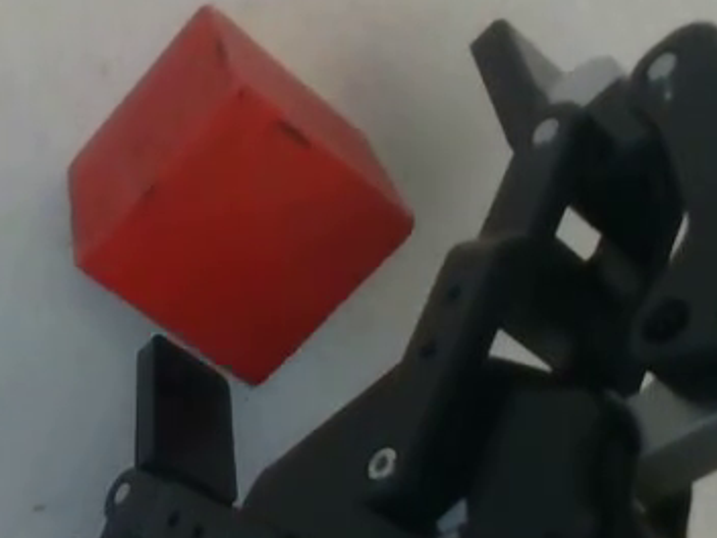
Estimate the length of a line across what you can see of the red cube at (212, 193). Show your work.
Physical size ≈ 6.5 cm
Opposite edges: (116, 110), (339, 303)
Size in the image = √((339 − 116)² + (303 − 110)²) = 295 px
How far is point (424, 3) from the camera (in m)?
0.270
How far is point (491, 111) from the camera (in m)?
0.285
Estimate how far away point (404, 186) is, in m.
0.293
